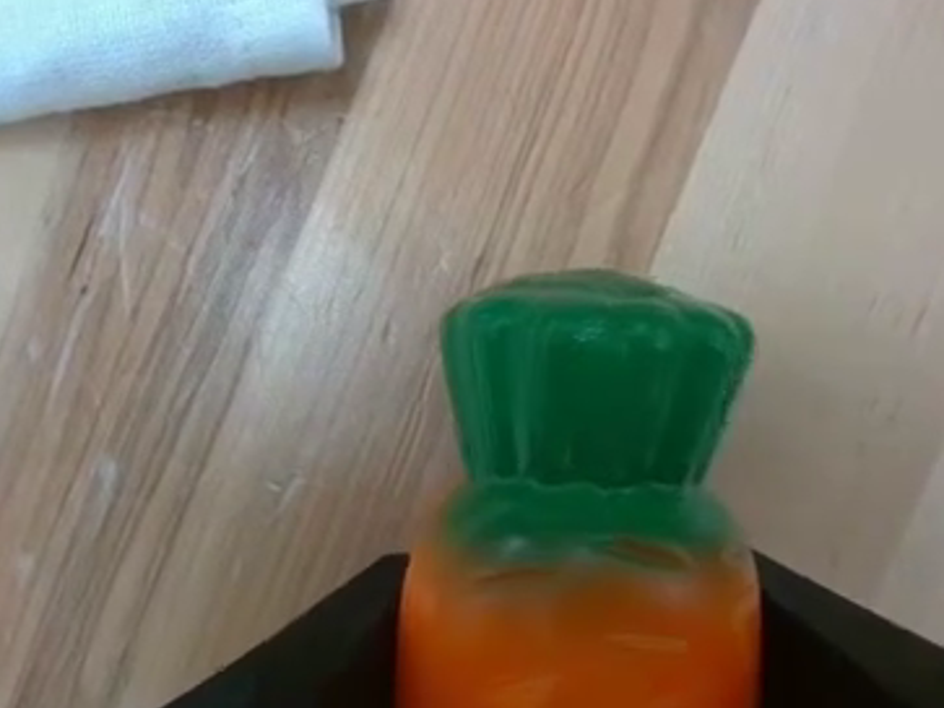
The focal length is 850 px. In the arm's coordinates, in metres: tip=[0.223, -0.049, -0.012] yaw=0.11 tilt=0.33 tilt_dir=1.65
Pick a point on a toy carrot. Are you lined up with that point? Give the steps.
Toy carrot: pixel (581, 618)
Spot straight below the gripper: (559, 588)
Gap right in the picture ≈ -0.001 m
Gap up in the picture ≈ 0.002 m
Picture right, in the arm's axes = (cos(yaw), sin(yaw)) = (cos(0.11), sin(0.11)) = (0.994, 0.110)
Picture up, in the arm's axes = (-sin(yaw), cos(yaw)) = (-0.110, 0.994)
Move = gap right * picture right + gap up * picture up = -0.001 * (0.994, 0.110) + 0.002 * (-0.110, 0.994) = (-0.001, 0.002) m
Goal = tip + move = (0.223, -0.049) + (-0.001, 0.002) = (0.222, -0.047) m
Length of the move = sqrt((-0.001)^2 + 0.002^2) = 0.002 m
Lined up (within 0.02 m)? 0.002 < 0.02, so yes
